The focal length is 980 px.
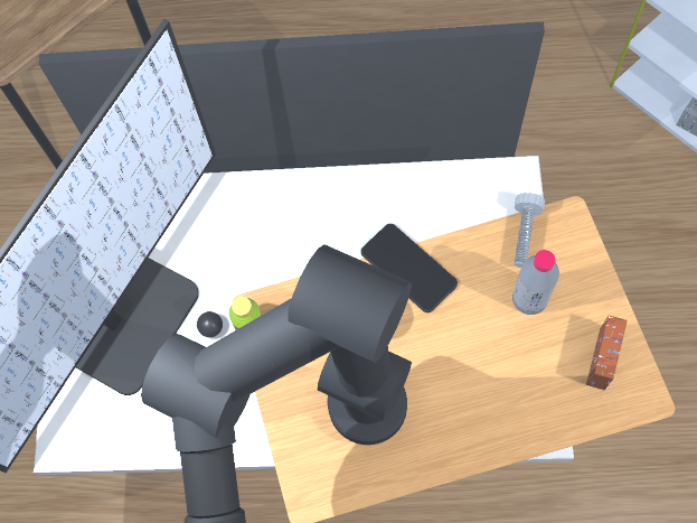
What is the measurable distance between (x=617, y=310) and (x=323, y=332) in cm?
71.9

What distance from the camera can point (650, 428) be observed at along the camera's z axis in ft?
7.703

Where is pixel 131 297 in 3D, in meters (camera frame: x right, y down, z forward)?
(-0.363, 0.060, 1.622)

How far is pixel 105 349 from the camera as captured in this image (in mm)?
1590

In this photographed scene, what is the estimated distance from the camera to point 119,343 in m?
1.593

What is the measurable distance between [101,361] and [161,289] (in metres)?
0.154

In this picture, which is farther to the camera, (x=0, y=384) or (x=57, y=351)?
(x=57, y=351)

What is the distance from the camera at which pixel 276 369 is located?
42.38 inches

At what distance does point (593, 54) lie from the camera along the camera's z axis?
2735 mm

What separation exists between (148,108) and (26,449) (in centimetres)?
135.1

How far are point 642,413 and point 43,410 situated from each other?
3.000 ft

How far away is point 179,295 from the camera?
1.620 meters

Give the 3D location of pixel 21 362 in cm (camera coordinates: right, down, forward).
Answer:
(-45.3, 14.0, 133.5)

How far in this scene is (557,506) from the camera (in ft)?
7.509

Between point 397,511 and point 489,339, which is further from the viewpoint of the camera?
point 397,511

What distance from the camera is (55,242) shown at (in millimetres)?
1272
